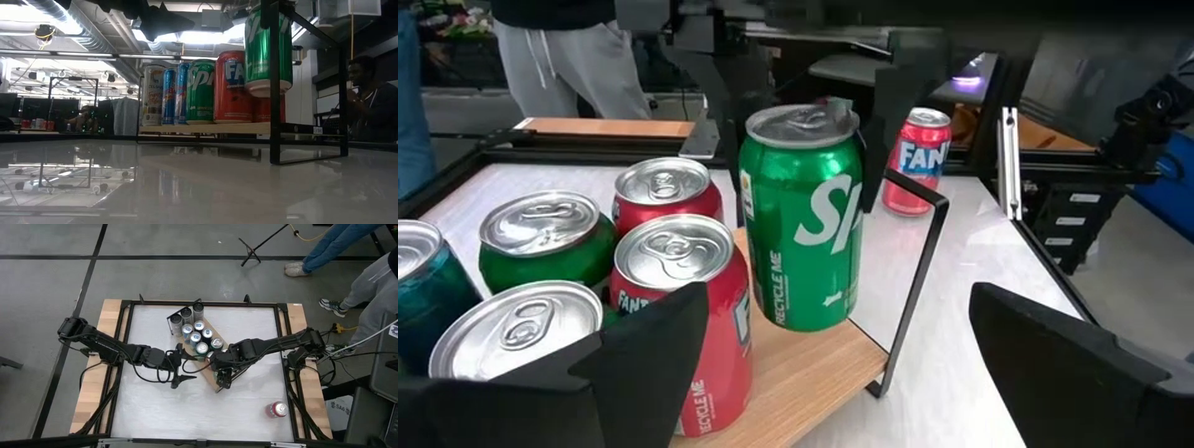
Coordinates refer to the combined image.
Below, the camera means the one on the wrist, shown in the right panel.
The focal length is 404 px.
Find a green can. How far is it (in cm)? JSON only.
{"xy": [801, 214], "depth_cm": 19.1}
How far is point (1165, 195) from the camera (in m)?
2.014
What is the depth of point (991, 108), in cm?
54.6
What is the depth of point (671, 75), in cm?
299.3
